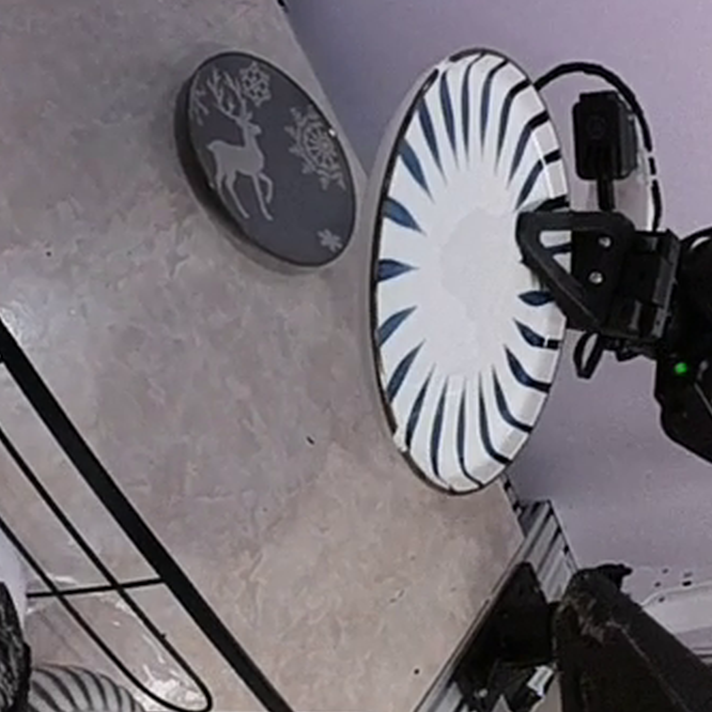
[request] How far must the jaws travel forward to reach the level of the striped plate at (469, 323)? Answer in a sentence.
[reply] The remaining forward travel before the fingers are even with the striped plate at (469, 323) is 22.4 cm.
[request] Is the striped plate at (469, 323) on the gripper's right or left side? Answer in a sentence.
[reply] The lateral correction needed for the striped plate at (469, 323) is to the right.
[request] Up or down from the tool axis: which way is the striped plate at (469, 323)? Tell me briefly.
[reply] Move the gripper down.
